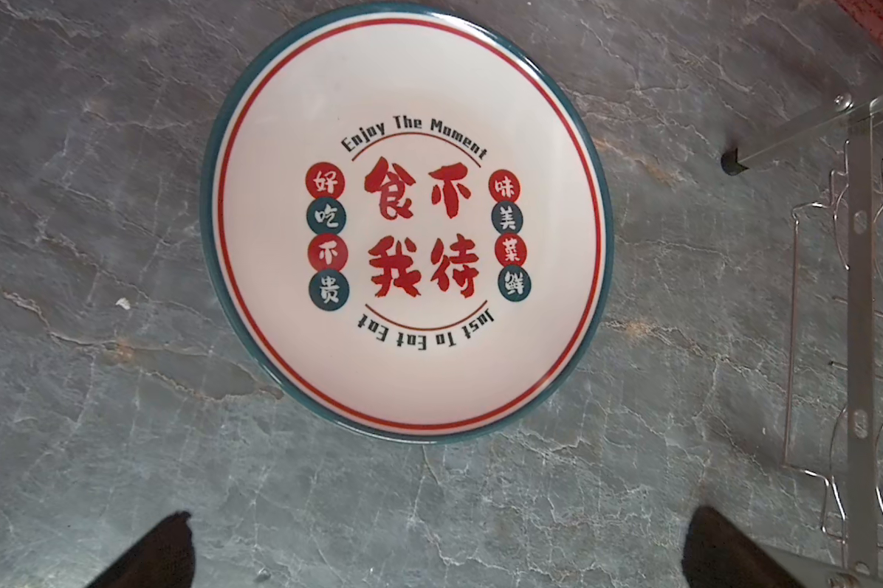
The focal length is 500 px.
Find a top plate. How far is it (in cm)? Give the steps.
Location: (408, 216)
Endpoints: (406, 4), (406, 439)
Apparent span = 439 - 4 = 435 px
Actual span ≈ 19.7 cm
Depth = focal length * actual span / apparent span = 500 * 19.7 / 435 = 22.6 cm
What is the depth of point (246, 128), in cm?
22.2
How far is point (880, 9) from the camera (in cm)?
44.1
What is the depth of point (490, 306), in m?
0.255
